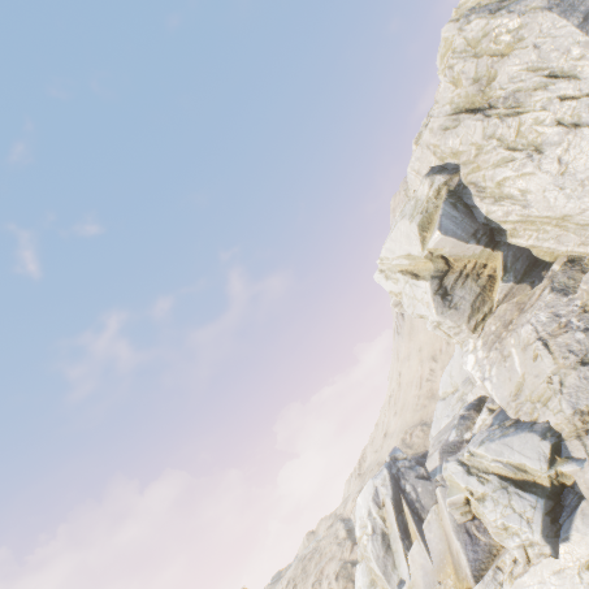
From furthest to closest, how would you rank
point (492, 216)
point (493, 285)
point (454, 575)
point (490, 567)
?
point (493, 285) → point (492, 216) → point (454, 575) → point (490, 567)

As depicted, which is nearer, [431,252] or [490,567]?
[490,567]

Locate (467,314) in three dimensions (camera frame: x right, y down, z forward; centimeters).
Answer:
(989, 121, 2422)

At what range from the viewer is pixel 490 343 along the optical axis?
22980 mm

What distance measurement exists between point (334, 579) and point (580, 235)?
96.2 ft

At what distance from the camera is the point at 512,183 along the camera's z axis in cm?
2076

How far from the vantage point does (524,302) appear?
21807mm

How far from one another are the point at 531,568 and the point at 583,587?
184 centimetres

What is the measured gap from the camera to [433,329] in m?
26.5

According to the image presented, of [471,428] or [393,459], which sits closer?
[471,428]

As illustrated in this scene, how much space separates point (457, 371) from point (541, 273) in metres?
12.6

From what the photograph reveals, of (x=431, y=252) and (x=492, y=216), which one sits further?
(x=431, y=252)

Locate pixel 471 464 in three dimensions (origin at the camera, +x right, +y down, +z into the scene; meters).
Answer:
(7.89, 7.66, 18.45)

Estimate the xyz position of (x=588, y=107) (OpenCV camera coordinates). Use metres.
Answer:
(11.66, -7.36, 17.53)

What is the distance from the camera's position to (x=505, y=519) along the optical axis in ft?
52.4

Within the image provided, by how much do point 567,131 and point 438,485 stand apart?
1727 centimetres

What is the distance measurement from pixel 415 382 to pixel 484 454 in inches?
1523

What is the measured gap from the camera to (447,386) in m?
33.1

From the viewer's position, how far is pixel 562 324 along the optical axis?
733 inches

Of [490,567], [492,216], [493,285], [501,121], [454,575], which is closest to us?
[490,567]

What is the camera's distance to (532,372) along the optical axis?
1890 centimetres

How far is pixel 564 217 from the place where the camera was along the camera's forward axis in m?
19.2

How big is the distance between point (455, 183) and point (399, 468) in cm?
1649
